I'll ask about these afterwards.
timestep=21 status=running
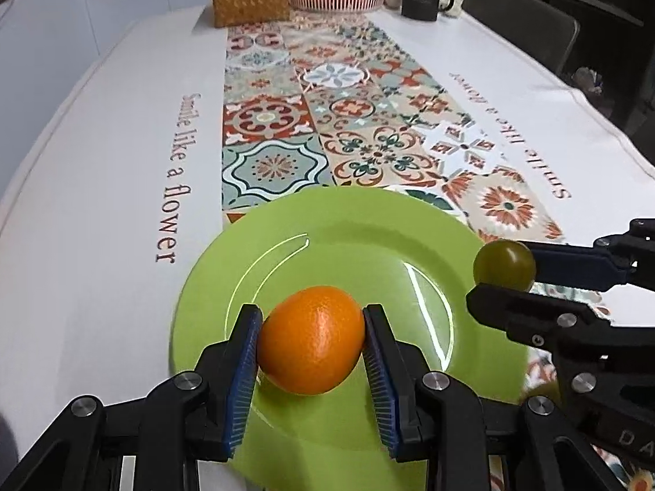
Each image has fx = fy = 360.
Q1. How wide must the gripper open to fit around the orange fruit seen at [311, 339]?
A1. Close to 3.1 cm.

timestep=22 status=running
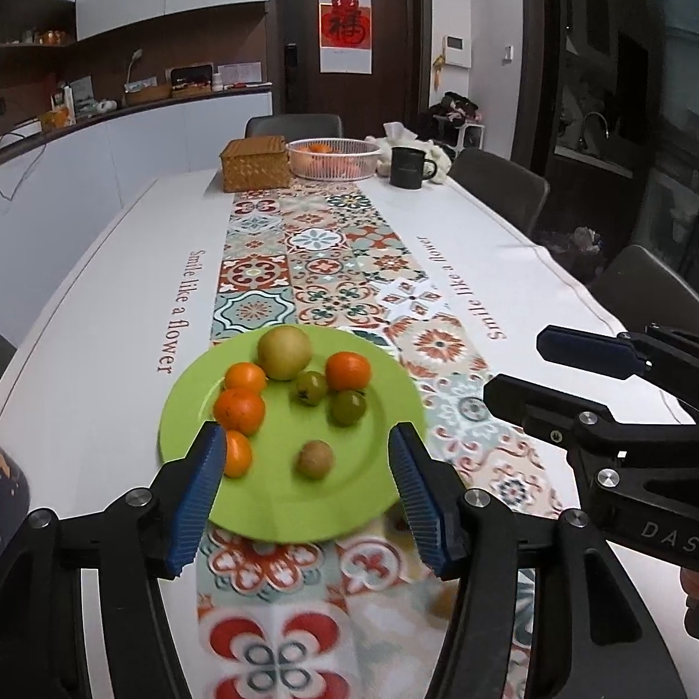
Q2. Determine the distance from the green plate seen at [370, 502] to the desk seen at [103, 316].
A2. It comes to 40.5 cm.

